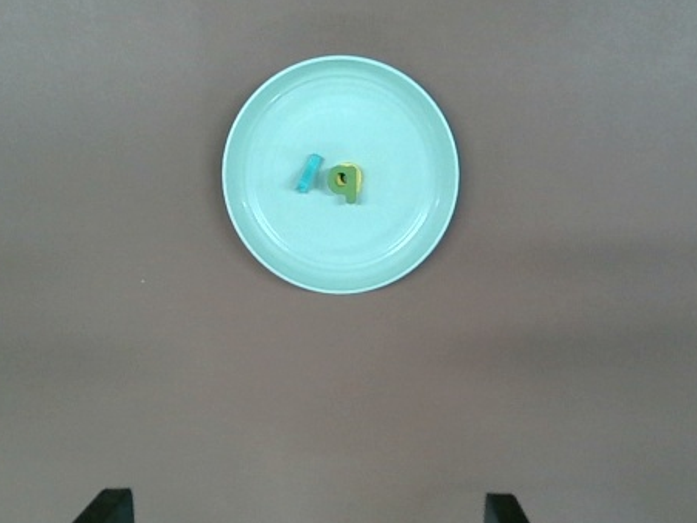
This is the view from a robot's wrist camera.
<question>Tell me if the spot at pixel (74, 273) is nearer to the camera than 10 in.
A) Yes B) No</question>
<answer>B)</answer>
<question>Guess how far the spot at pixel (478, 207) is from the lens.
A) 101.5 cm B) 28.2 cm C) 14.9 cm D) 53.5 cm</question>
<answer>D)</answer>
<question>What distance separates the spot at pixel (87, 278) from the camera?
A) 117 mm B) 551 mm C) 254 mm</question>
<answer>B)</answer>
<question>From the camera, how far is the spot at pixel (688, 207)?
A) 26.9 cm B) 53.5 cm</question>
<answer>B)</answer>
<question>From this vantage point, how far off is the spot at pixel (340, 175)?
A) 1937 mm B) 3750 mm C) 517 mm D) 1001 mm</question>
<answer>C)</answer>
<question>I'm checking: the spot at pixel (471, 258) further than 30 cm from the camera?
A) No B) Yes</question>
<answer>B)</answer>
